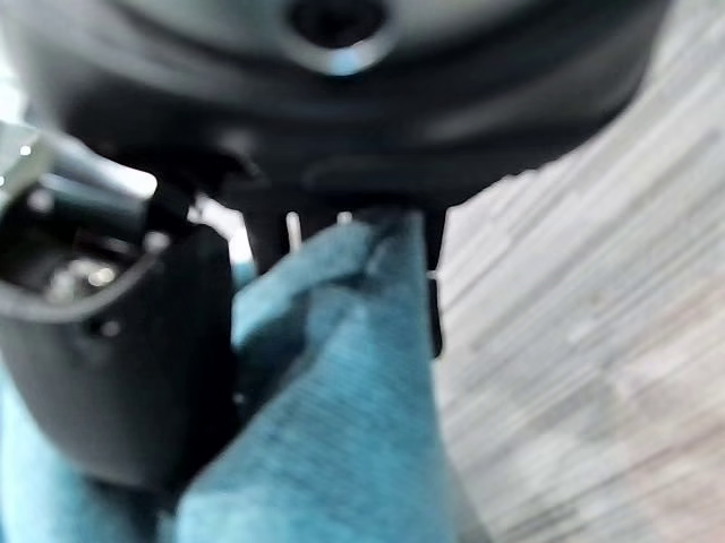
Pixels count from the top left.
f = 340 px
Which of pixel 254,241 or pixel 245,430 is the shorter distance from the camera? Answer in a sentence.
Pixel 245,430 is the nearer one.
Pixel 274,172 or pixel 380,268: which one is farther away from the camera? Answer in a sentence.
My answer is pixel 380,268.
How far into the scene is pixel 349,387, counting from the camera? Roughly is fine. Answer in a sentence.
I'd say 7 centimeters.
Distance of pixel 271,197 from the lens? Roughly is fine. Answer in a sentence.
That's 8 centimeters.
